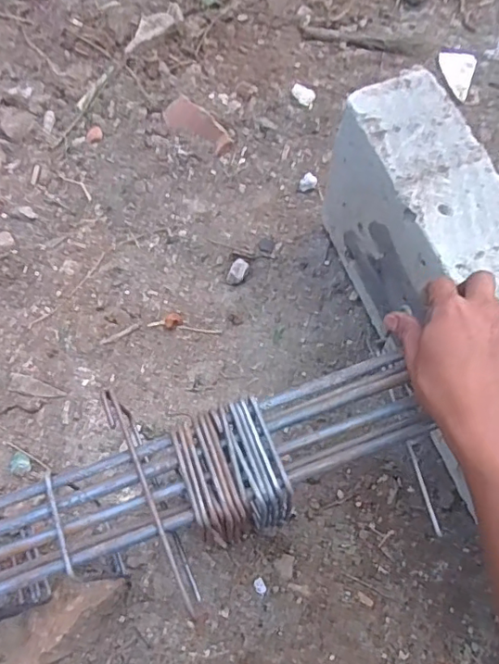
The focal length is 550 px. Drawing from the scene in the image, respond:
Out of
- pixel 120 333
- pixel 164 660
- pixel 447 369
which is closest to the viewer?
pixel 447 369

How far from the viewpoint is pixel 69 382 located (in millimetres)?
684

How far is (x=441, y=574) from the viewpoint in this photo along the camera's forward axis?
58.8cm

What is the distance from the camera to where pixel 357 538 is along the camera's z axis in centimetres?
60.8

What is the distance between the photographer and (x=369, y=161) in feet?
1.937

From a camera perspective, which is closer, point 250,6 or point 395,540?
point 395,540

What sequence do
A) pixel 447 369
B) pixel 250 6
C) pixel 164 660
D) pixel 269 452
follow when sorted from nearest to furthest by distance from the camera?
pixel 447 369
pixel 269 452
pixel 164 660
pixel 250 6

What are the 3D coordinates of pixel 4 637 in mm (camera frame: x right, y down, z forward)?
(-268, 335, 550)

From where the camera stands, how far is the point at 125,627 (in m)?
0.558

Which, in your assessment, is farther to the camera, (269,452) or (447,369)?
(269,452)

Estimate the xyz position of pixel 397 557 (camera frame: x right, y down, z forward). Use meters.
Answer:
(0.169, 0.258, 0.599)

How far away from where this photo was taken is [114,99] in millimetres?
891

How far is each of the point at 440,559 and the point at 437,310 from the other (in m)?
0.349

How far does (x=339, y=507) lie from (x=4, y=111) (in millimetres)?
770

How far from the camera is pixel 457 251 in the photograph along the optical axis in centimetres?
52.2

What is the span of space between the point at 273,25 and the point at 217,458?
81.1 centimetres

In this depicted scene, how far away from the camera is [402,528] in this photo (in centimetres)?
61.4

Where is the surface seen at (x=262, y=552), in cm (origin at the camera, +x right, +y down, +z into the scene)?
(1.5, 25.4, 59.9)

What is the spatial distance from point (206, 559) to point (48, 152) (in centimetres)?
63.7

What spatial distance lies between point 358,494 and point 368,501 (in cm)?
1.4

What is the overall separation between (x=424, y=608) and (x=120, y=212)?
0.654m

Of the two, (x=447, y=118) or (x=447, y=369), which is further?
(x=447, y=118)

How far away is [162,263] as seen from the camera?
77.5 cm
